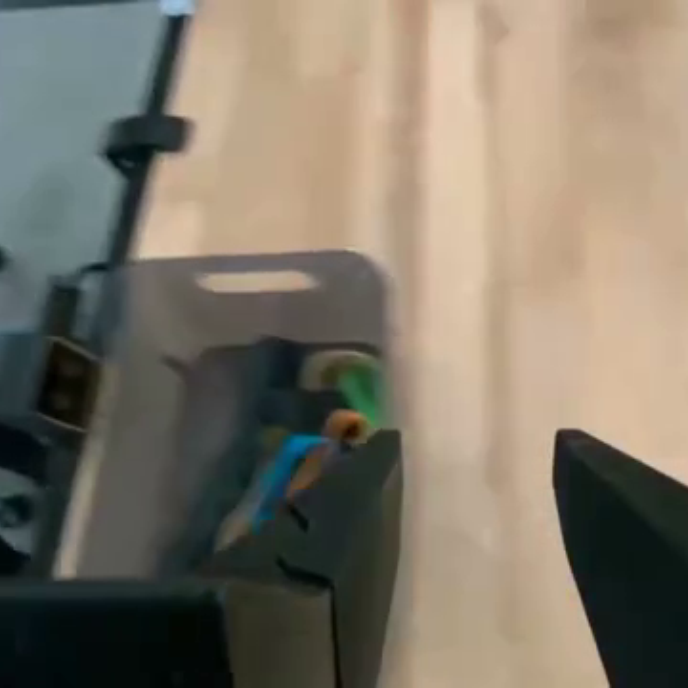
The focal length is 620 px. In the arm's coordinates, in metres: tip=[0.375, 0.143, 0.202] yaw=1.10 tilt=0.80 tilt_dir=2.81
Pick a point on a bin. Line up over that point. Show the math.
Bin: pixel (243, 325)
Going straight down, the gripper lands at: (500, 564)
Gap right in the picture: about -0.131 m
Gap up in the picture: about 0.121 m
Picture right, in the arm's axes = (cos(yaw), sin(yaw)) = (cos(1.10), sin(1.10)) = (0.454, 0.891)
Picture up, in the arm's axes = (-sin(yaw), cos(yaw)) = (-0.891, 0.454)
Move = gap right * picture right + gap up * picture up = -0.131 * (0.454, 0.891) + 0.121 * (-0.891, 0.454) = (-0.167, -0.062) m
Target = tip + move = (0.375, 0.143) + (-0.167, -0.062) = (0.208, 0.081) m
Length of the move = sqrt((-0.167)^2 + (-0.062)^2) = 0.178 m
Lined up already (within 0.02 m)? 0.178 >= 0.02, so no
